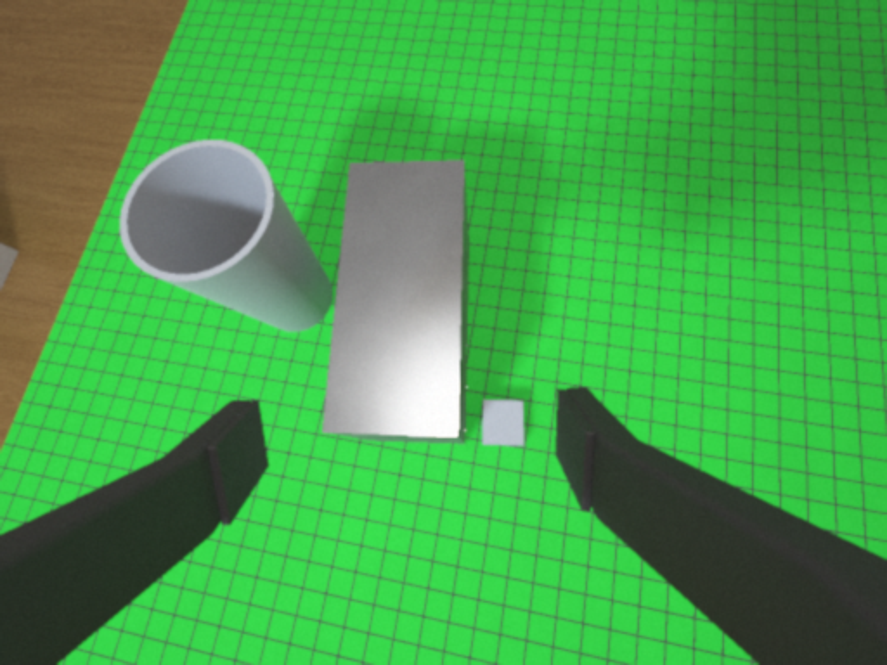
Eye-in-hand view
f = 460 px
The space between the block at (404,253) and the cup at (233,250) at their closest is 0.9 inches.
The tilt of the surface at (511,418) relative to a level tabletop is 0 deg.
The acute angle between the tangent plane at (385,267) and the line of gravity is 90 deg.
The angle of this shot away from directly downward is 16 deg.
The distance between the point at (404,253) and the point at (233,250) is 4.5 inches.
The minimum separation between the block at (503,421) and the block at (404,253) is 0.4 inches.
